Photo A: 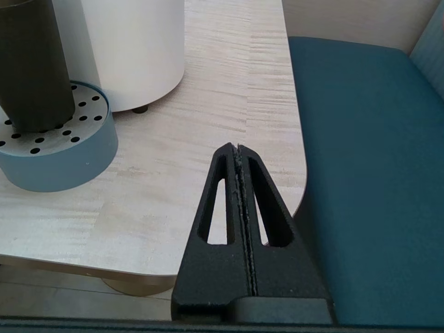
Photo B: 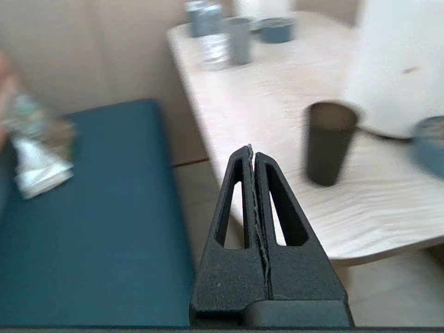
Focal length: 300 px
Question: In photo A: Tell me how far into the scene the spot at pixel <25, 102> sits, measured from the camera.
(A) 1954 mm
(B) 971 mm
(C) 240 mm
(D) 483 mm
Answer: C

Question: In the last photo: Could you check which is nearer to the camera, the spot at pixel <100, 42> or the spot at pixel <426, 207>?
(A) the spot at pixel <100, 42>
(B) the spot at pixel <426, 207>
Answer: B

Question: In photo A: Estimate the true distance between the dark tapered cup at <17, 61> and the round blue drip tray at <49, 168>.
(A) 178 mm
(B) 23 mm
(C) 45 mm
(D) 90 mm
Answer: D

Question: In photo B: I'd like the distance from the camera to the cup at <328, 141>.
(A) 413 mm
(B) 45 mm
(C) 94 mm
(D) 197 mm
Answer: A

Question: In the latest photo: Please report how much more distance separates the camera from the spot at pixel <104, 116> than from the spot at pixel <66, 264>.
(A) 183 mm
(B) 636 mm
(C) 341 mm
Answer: B

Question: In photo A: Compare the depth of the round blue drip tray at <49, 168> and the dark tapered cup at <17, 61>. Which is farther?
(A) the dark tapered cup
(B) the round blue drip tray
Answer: B

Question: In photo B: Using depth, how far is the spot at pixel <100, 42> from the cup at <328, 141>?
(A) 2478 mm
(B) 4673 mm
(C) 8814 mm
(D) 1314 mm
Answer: D

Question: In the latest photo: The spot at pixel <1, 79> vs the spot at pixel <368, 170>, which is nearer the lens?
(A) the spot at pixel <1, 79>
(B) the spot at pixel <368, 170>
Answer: B

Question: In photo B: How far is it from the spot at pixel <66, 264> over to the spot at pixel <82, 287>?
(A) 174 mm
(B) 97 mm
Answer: B

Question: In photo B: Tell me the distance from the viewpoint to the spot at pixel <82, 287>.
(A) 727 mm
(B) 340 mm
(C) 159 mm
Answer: A

